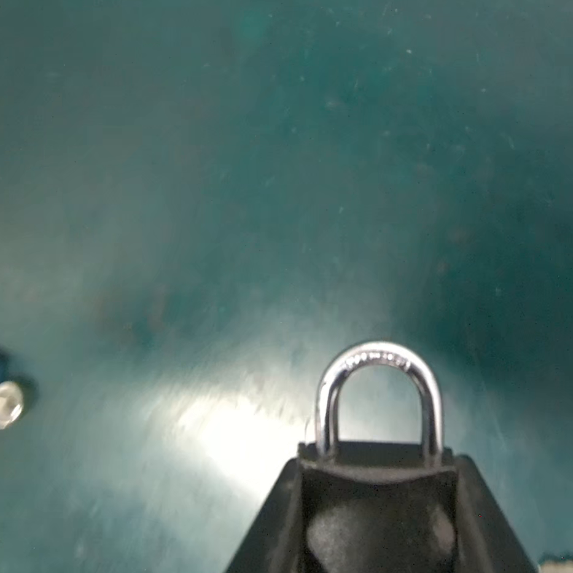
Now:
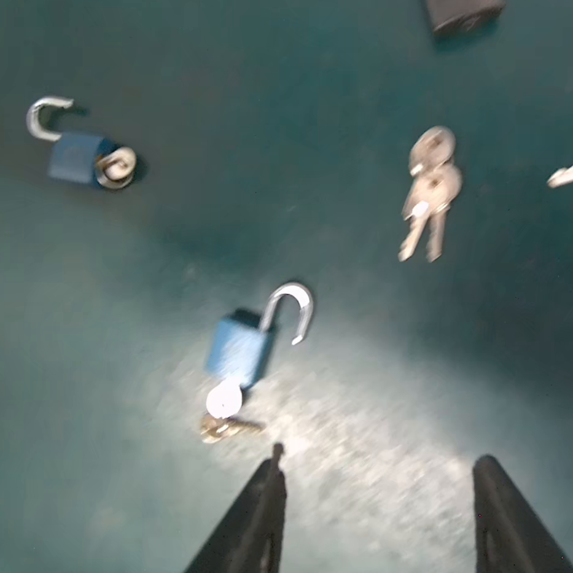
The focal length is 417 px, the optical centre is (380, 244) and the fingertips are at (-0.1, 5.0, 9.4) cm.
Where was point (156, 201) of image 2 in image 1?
[45, 452]
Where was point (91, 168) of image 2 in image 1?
out of view
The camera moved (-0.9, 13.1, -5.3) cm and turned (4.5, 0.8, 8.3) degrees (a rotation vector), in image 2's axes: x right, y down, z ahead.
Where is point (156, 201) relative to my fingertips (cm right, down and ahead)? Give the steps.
Match in image 1: (45, 452)
Lens distortion: small
Corrected for the turn = (45, 452) rotated by (-4.5, -0.8, -8.3) degrees = (57, 548)
Parallax in y = 548 - 201 = 347 px
Pixels from centre = 548 - 244 = 304 px
Depth = (focal length · move down - pixels from centre · move ahead) / parallax = (417 · 13.1 - 304 · (-5.3)) / 347 = (5462.7 - (-1611.2)) / 347 = 7073.9 / 347 = 20.4 cm
Right of the camera = (x - centre x) · depth / focal length = (156 - 380) · 20.4 / 417 = -11.0 cm
Down from the camera = (y - centre y) · depth / focal length = (201 - 244) · 20.4 / 417 = -2.1 cm
From the fingertips = (right, down, depth) - fingertips = (-11.0, -2.1, 20.4) - (-0.1, 5.0, 9.4) = (-10.9, -7.1, 11.0) cm
Between the fingers? no
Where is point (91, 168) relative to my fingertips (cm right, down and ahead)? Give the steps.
Match in image 1: out of view, so can't triangulate
Depth by eye ≈ 20.4 cm
Right of the camera ≈ -14.3 cm
Down from the camera ≈ -3.5 cm
From the fingertips = (right, down, depth) - fingertips = (-14.3, -3.5, 20.4) - (-0.1, 5.0, 9.4) = (-14.2, -8.5, 11.0) cm
Between the fingers? no
